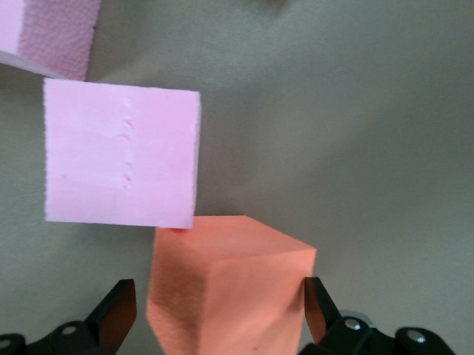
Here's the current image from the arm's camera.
If you average the pixel positions of the orange block at (226, 293) and the pink block at (122, 142), is the result to the right or left of the pink block at (122, 142)?
(A) right
(B) left
(A) right
If an object sitting exactly at the photo's centre swapped places with the pink block at (122, 142), which way would the pink block at (122, 142) move, right or left?
(A) left
(B) right
(B) right
